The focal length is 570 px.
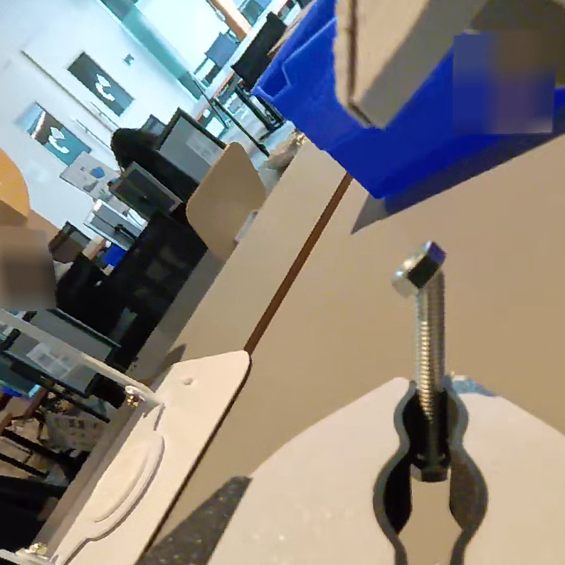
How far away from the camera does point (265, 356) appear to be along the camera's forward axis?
40.9 centimetres

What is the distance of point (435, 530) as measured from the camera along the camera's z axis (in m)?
0.185

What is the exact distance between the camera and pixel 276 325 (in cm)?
42.8

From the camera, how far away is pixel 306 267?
46.1cm

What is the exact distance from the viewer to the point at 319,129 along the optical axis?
40.8cm

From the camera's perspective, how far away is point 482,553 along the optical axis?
71 millimetres
